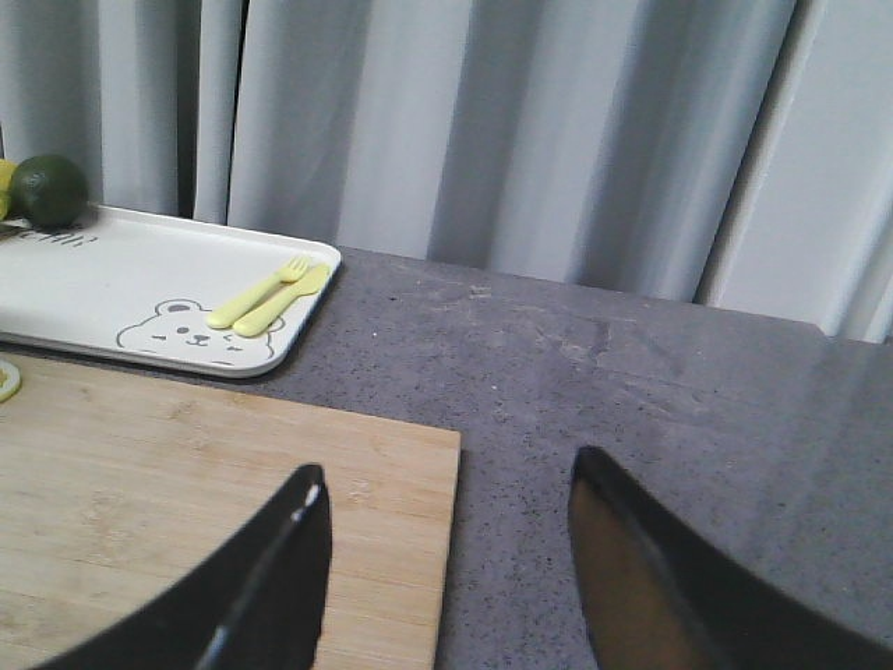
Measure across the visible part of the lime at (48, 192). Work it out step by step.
True size ~ 7.1 cm
Endpoints: (48, 155), (48, 231)
Apparent size = 231 - 155 = 76 px
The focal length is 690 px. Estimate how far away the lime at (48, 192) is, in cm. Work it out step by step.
Depth = focal length * true size / apparent size = 690 * 7.1 / 76 = 64.5 cm
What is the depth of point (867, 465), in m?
0.51
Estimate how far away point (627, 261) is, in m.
0.78
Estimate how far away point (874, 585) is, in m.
0.40
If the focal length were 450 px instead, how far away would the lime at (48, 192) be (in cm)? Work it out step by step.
Depth = focal length * true size / apparent size = 450 * 7.1 / 76 = 42.0 cm
